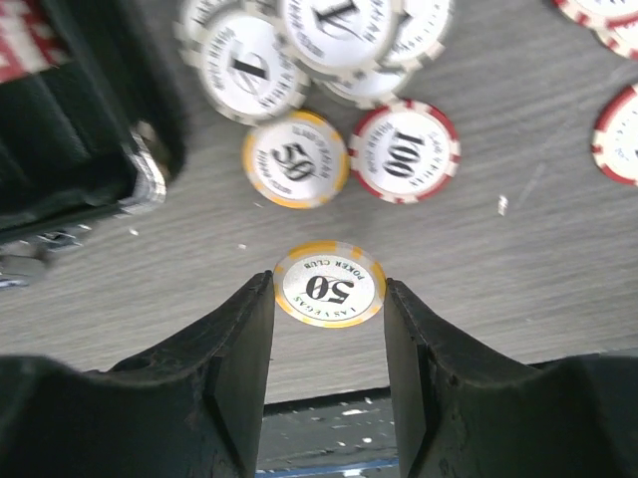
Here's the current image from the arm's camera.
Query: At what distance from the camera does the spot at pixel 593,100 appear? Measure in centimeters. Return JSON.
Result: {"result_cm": 14.3}
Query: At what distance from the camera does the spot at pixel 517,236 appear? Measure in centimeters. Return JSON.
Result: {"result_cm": 17.5}
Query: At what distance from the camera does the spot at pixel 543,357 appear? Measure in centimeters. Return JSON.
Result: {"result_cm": 21.1}
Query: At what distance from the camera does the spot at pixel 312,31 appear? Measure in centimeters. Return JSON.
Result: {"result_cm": 13.4}
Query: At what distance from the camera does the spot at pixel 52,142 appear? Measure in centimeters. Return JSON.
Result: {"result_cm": 16.0}
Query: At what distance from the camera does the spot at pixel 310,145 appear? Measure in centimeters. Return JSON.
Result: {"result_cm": 16.1}
